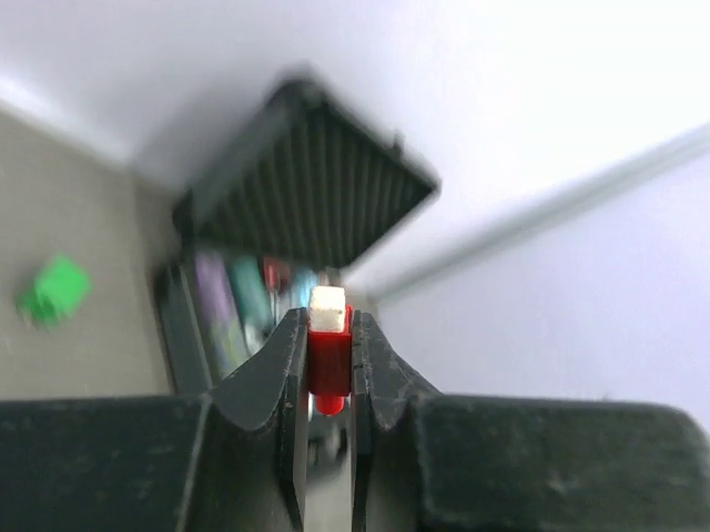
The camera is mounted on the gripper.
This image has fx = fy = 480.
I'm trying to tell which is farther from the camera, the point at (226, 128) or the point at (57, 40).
the point at (226, 128)
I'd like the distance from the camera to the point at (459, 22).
roughly 511 millimetres
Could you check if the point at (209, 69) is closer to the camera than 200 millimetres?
no
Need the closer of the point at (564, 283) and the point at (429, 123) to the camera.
the point at (429, 123)
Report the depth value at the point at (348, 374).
roughly 124 millimetres
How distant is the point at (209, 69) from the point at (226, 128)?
roughly 79 millimetres
